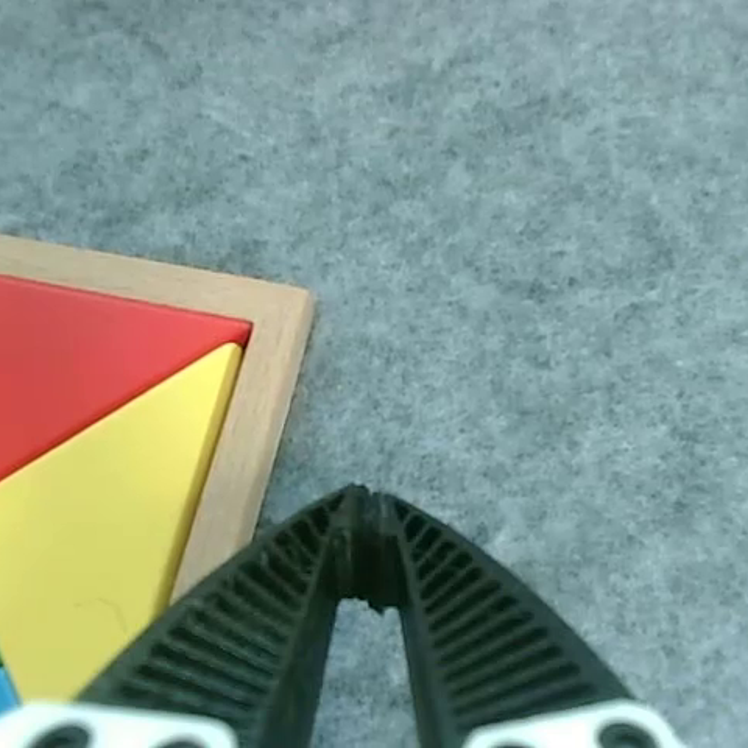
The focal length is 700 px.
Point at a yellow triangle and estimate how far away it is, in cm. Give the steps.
Position in the image: (70, 546)
Opposite edges: (76, 436), (170, 587)
Apparent size = √((170 - 76)² + (587 - 436)²) = 178 px
True size ≈ 3.7 cm
Distance = focal length × true size / apparent size = 700 × 3.7 / 178 = 14.6 cm
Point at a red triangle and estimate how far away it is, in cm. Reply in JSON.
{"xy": [17, 362], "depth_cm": 15.1}
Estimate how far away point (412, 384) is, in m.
0.15
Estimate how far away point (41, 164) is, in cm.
17.6
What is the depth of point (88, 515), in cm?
14.0
